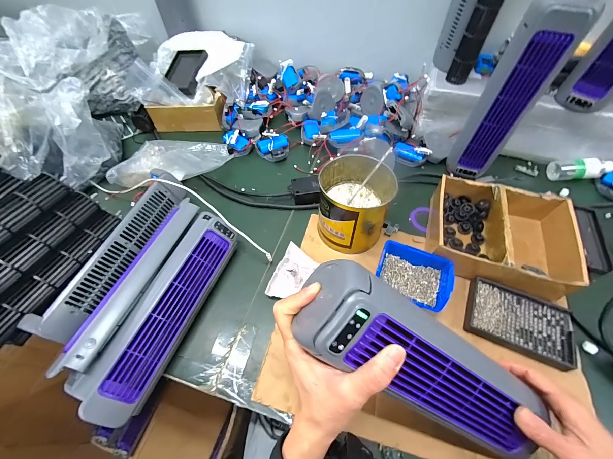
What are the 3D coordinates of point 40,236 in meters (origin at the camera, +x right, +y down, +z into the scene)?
(-0.374, 0.010, 0.377)

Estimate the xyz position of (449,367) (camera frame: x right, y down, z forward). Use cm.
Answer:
(12.7, 12.3, 23.9)

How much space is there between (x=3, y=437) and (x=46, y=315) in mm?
627

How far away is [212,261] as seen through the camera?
17.11 inches

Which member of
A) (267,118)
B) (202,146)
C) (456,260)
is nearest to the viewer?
(456,260)

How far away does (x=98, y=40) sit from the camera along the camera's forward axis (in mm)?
635

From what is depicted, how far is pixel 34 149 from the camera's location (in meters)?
0.538

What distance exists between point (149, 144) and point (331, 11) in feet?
2.305

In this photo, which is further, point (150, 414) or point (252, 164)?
point (150, 414)

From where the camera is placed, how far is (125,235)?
43.2 centimetres

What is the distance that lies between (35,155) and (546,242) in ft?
3.239

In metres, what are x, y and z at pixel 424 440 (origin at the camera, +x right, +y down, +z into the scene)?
(0.147, 0.265, 0.336)

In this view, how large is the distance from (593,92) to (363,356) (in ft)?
2.123

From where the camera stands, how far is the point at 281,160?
0.618 meters

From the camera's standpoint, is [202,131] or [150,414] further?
[150,414]

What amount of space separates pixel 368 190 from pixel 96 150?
53.4cm

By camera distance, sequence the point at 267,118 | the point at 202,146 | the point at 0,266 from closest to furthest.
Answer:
1. the point at 0,266
2. the point at 202,146
3. the point at 267,118

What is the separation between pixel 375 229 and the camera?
0.458 m

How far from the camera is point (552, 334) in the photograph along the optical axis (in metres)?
0.392

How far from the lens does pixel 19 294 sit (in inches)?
14.14

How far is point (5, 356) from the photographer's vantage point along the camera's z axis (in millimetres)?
624

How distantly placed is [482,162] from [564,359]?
36.1 centimetres

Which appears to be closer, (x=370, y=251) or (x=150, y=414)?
(x=370, y=251)
